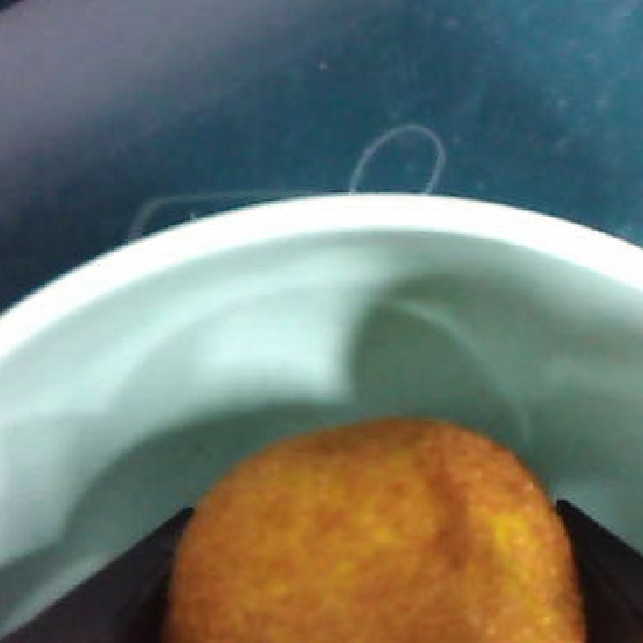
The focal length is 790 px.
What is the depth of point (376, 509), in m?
0.09
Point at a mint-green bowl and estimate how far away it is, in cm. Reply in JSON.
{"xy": [243, 320], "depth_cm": 11.7}
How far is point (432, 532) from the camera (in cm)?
9.2
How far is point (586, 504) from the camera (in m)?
0.13
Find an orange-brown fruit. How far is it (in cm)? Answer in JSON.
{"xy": [374, 600], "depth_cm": 8.8}
